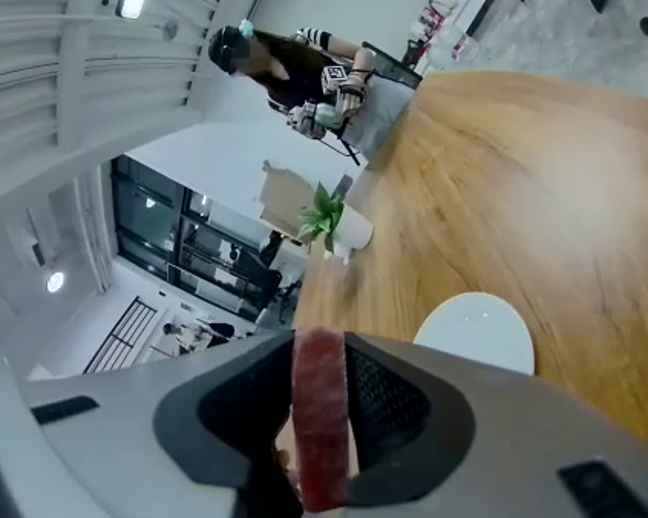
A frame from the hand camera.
Let me check the distance from the point at (248, 210) to the point at (204, 170). Report lengths in metres. Digits only.
=> 0.97
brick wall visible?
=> nope
Need the farther of the point at (356, 268) and the point at (281, 186) from the camera.
=> point at (281, 186)
